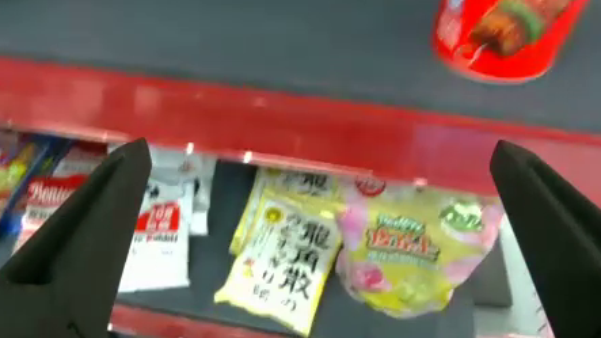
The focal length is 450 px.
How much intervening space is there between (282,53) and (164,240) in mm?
433

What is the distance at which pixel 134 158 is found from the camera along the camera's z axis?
0.394 feet

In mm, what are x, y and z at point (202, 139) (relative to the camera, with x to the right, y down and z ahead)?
(-55, -16, 246)

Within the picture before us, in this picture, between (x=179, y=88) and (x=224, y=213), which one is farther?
(x=224, y=213)

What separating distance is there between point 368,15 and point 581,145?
5.38 inches

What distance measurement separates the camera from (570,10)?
0.21 meters

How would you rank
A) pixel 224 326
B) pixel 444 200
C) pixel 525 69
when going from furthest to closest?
pixel 224 326
pixel 444 200
pixel 525 69

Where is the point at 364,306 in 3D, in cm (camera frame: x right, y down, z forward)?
(8.3, 18.1, 59.0)

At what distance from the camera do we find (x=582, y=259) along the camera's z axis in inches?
3.55

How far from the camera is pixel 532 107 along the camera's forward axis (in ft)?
0.73

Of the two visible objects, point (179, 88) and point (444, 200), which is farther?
point (444, 200)

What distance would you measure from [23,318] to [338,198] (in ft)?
1.46

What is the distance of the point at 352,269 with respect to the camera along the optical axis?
0.55m

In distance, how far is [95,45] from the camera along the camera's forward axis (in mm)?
251

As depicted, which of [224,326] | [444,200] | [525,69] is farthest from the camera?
[224,326]

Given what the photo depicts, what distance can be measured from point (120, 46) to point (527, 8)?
0.21m

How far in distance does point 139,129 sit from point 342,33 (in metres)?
0.13

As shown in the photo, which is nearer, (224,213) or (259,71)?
(259,71)

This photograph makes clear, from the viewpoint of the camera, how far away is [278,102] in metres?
0.23

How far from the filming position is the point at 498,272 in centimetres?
115.3

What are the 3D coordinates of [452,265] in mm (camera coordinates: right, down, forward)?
(165, 106, 493)

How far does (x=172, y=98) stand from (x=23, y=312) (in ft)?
0.59

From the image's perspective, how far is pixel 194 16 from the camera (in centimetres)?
27.1
